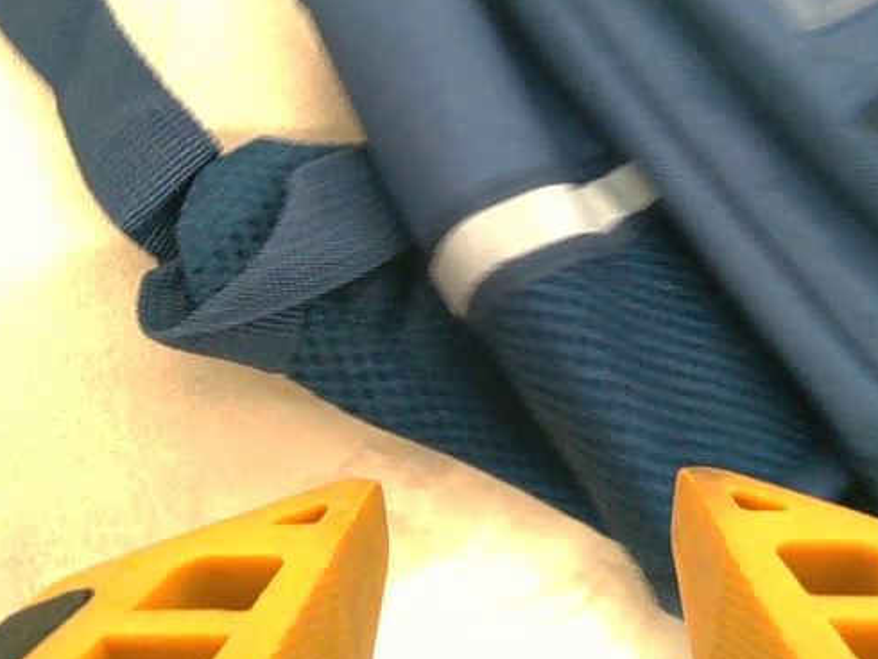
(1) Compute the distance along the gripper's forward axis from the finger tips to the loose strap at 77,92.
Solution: 3.2 inches
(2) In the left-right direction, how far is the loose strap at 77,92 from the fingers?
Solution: left by 3.9 inches
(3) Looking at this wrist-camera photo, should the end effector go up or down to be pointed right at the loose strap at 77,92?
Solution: up
